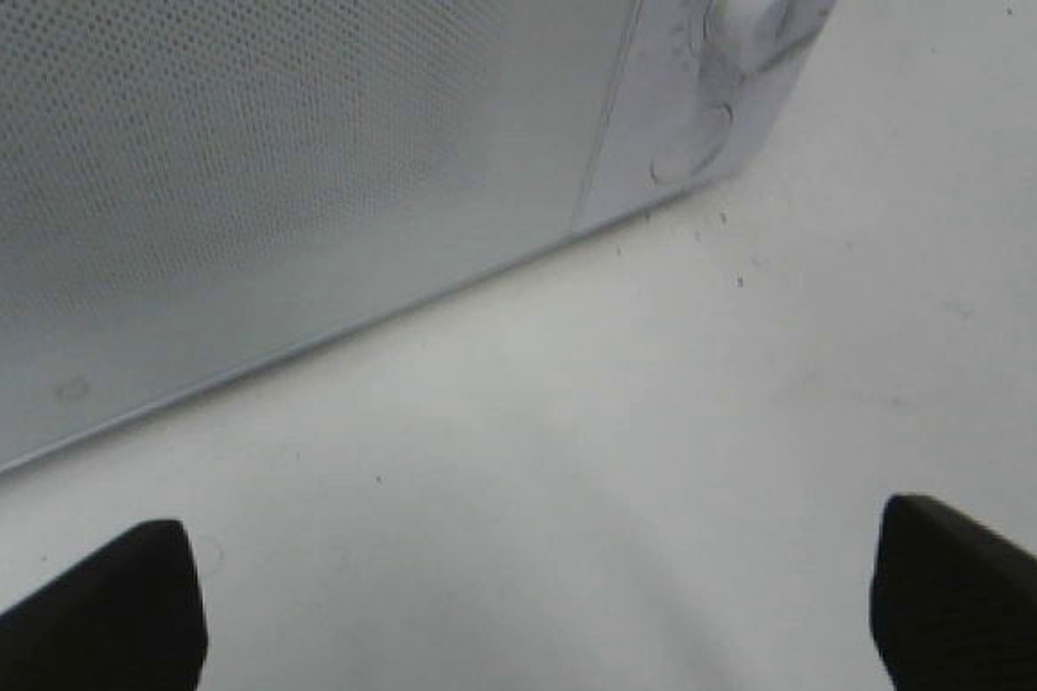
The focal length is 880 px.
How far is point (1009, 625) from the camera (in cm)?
9.5
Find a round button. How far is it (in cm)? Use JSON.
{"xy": [697, 144], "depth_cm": 32.3}
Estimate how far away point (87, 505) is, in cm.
25.9
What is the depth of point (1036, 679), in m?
0.091
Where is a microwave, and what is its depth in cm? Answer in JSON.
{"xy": [217, 183], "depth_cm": 21.0}
